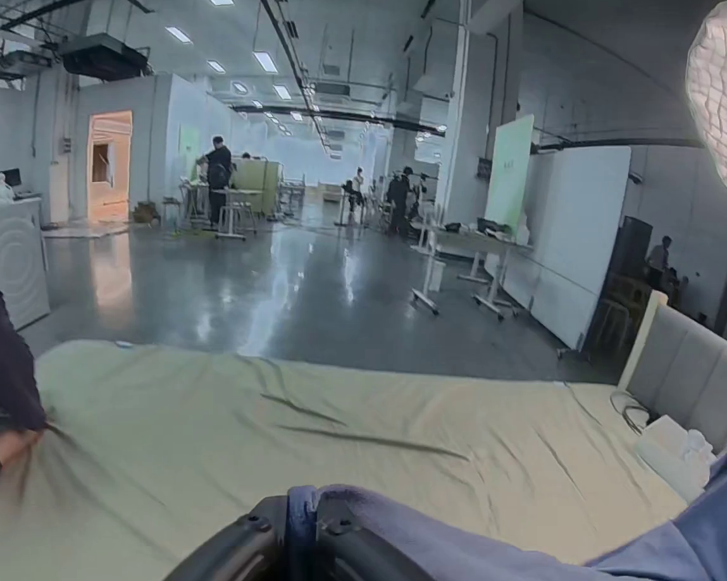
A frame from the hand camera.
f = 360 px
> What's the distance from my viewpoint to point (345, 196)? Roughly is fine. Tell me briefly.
Depth: 6.5 meters.
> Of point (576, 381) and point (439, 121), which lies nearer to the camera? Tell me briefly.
Point (576, 381), I think.
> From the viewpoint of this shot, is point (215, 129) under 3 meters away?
no
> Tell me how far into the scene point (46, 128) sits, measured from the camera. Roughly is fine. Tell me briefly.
Roughly 4.5 meters.
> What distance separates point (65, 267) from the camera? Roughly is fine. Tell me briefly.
Maybe 3.0 meters.
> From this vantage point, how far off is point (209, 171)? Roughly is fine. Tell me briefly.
Around 5.6 meters.
